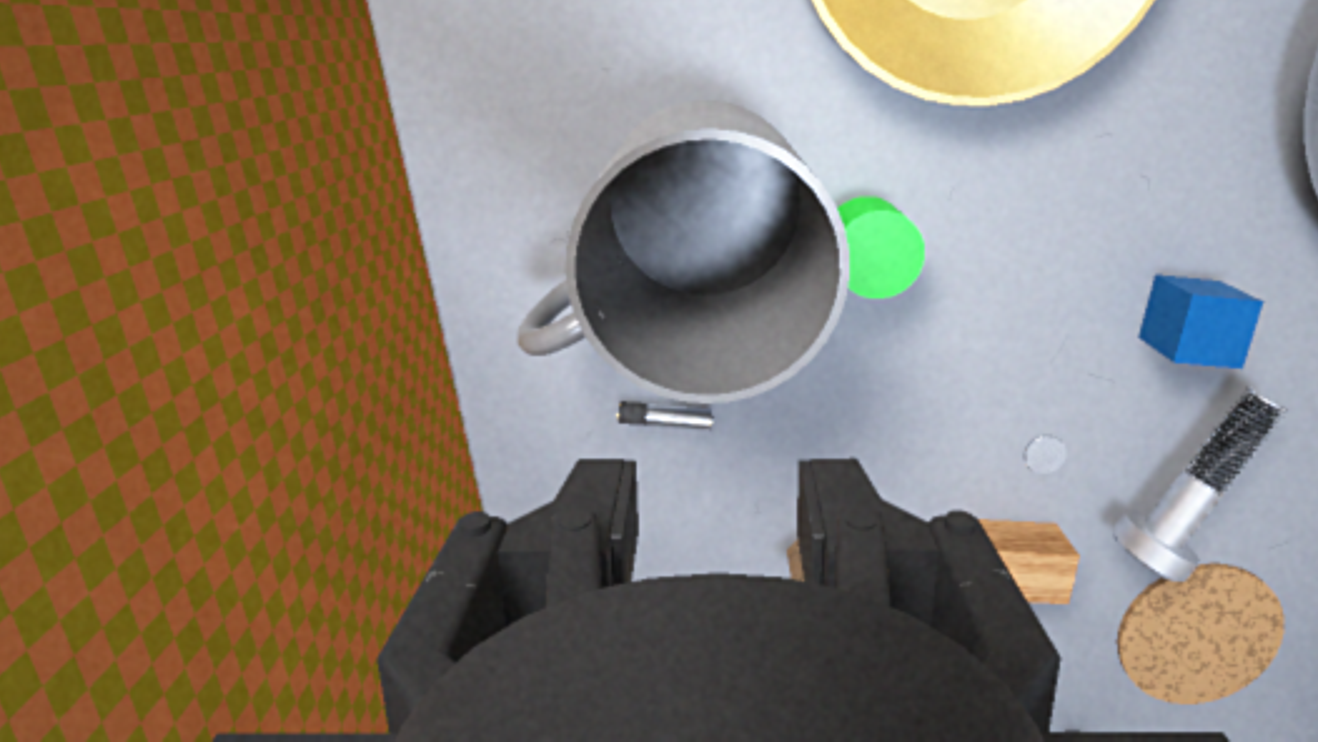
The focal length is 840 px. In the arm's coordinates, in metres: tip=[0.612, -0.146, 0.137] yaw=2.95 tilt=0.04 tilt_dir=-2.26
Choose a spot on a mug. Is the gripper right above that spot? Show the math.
Mug: at (700, 259)
Where the gripper would land: (706, 220)
Gap right in the image ≈ -0.003 m
Gap up in the image ≈ -0.018 m
Image right, in the arm's axes = (cos(yaw), sin(yaw)) = (cos(2.95), sin(2.95)) = (-0.982, 0.190)
Image up, in the arm's axes = (-sin(yaw), cos(yaw)) = (-0.190, -0.982)
Move = gap right · image right + gap up · image up = -0.003 · (-0.982, 0.190) + (-0.018) · (-0.190, -0.982) = (0.006, 0.017) m
Target = tip + move = (0.612, -0.146) + (0.006, 0.017) = (0.618, -0.129) m
Distance to move = √(0.006² + 0.017²) = 0.018 m
Lined up (within 0.02 m)? 0.018 < 0.02, so yes
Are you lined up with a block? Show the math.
Block: at (1198, 322)
Where the gripper would land: (706, 220)
Gap right in the image ≈ 0.212 m
Gap up in the image ≈ -0.040 m
Image right, in the arm's axes = (cos(yaw), sin(yaw)) = (cos(2.95), sin(2.95)) = (-0.982, 0.190)
Image up, in the arm's axes = (-sin(yaw), cos(yaw)) = (-0.190, -0.982)
Move = gap right · image right + gap up · image up = 0.212 · (-0.982, 0.190) + (-0.040) · (-0.190, -0.982) = (-0.201, 0.080) m
Target = tip + move = (0.612, -0.146) + (-0.201, 0.080) = (0.411, -0.066) m
Distance to move = √((-0.201)² + 0.080²) = 0.216 m
Lined up (within 0.02 m)? 0.216 ≥ 0.02, so no
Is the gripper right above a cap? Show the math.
Cap: at (880, 246)
Where the gripper would land: (706, 220)
Gap right in the image ≈ 0.072 m
Gap up in the image ≈ -0.005 m
Image right, in the arm's axes = (cos(yaw), sin(yaw)) = (cos(2.95), sin(2.95)) = (-0.982, 0.190)
Image up, in the arm's axes = (-sin(yaw), cos(yaw)) = (-0.190, -0.982)
Move = gap right · image right + gap up · image up = 0.072 · (-0.982, 0.190) + (-0.005) · (-0.190, -0.982) = (-0.070, 0.019) m
Target = tip + move = (0.612, -0.146) + (-0.070, 0.019) = (0.542, -0.127) m
Distance to move = √((-0.070)² + 0.019²) = 0.073 m
Lined up (within 0.02 m)? 0.073 ≥ 0.02, so no
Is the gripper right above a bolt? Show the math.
Bolt: at (1196, 490)
Where the gripper would land: (706, 220)
Gap right in the image ≈ 0.227 m
Gap up in the image ≈ -0.126 m
Image right, in the arm's axes = (cos(yaw), sin(yaw)) = (cos(2.95), sin(2.95)) = (-0.982, 0.190)
Image up, in the arm's axes = (-sin(yaw), cos(yaw)) = (-0.190, -0.982)
Move = gap right · image right + gap up · image up = 0.227 · (-0.982, 0.190) + (-0.126) · (-0.190, -0.982) = (-0.199, 0.167) m
Target = tip + move = (0.612, -0.146) + (-0.199, 0.167) = (0.413, 0.021) m
Distance to move = √((-0.199)² + 0.167²) = 0.260 m
Lined up (within 0.02 m)? 0.260 ≥ 0.02, so no
